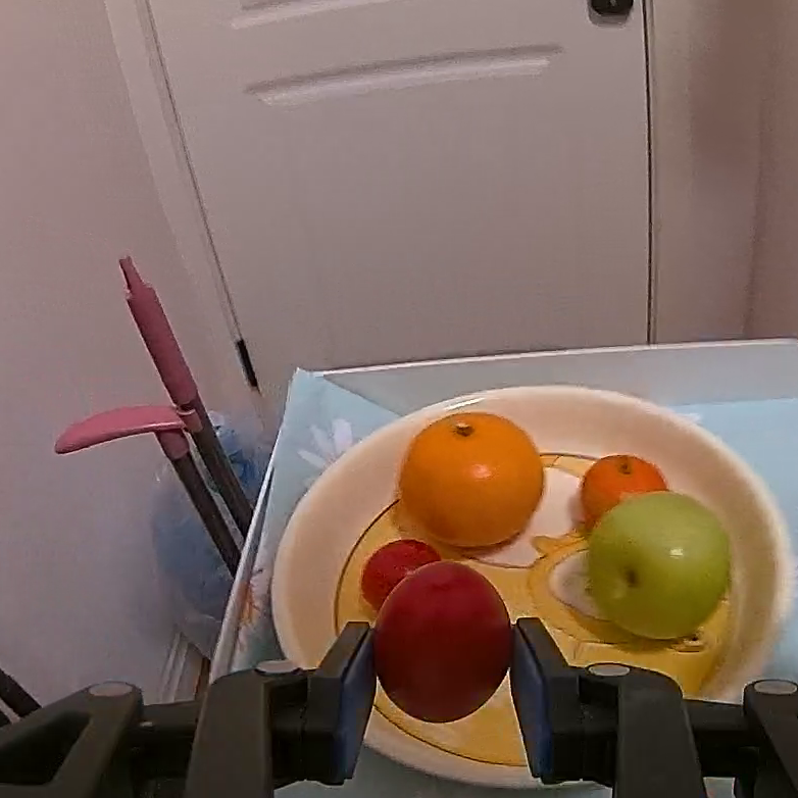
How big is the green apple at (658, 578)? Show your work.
Actual size ≈ 5.3 cm
Endpoints: (658, 492), (658, 639)
Size in the image = 639 - 492 = 147 px
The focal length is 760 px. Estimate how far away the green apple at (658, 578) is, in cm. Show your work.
Distance from the camera = focal length × actual size / size in the image = 760 × 5.3 / 147 = 27.4 cm
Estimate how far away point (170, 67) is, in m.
1.042
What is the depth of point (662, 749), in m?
0.080
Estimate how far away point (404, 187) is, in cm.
118.7
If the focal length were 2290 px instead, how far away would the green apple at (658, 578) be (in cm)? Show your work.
Distance from the camera = focal length × actual size / size in the image = 2290 × 5.3 / 147 = 82.6 cm
